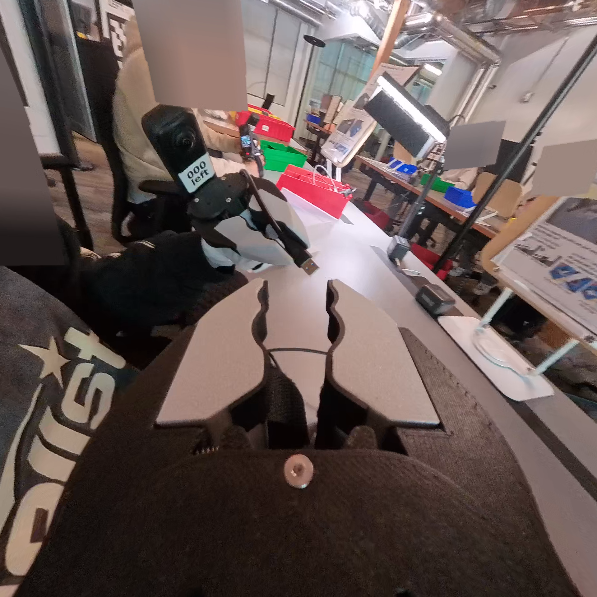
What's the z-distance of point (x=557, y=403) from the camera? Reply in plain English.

Around 51.0 centimetres.

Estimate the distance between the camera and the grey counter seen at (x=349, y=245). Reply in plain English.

82.7 centimetres, roughly.

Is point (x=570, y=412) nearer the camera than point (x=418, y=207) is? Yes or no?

Yes

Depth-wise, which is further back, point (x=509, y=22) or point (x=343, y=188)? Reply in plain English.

That's point (x=509, y=22).

